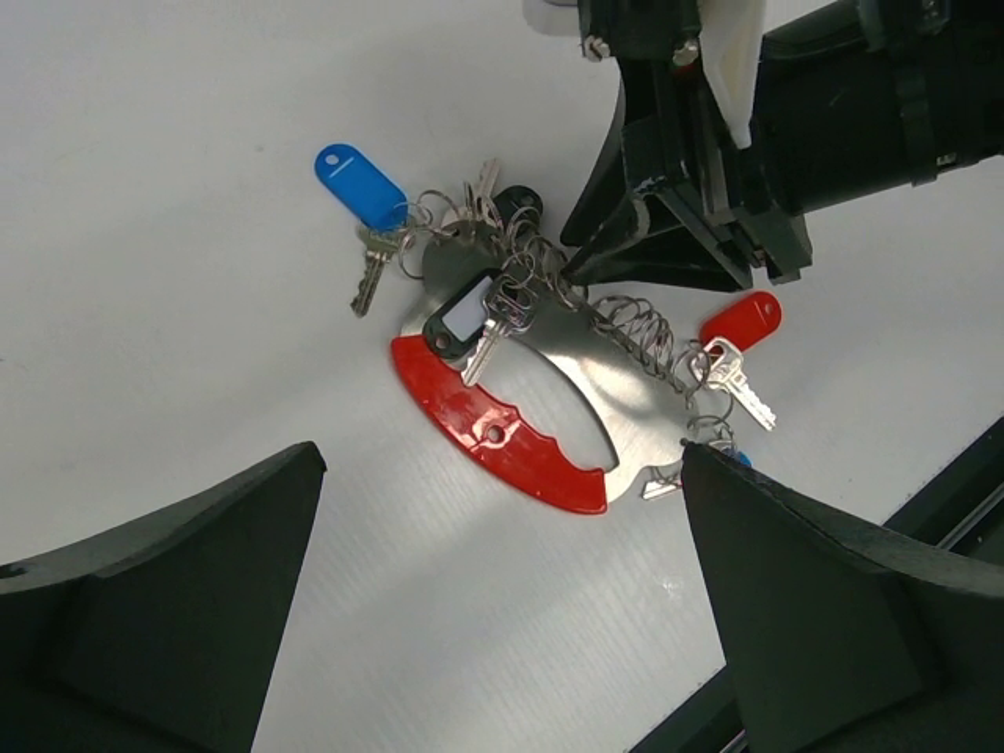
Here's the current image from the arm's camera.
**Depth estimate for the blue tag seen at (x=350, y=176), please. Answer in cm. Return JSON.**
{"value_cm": 27.8}

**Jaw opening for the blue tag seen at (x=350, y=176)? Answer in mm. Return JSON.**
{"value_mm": 23}

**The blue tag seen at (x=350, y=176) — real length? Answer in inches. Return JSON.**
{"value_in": 2.0}

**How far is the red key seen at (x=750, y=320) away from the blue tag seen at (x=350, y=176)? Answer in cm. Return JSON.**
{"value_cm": 20.2}

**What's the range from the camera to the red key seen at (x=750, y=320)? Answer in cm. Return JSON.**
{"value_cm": 30.0}

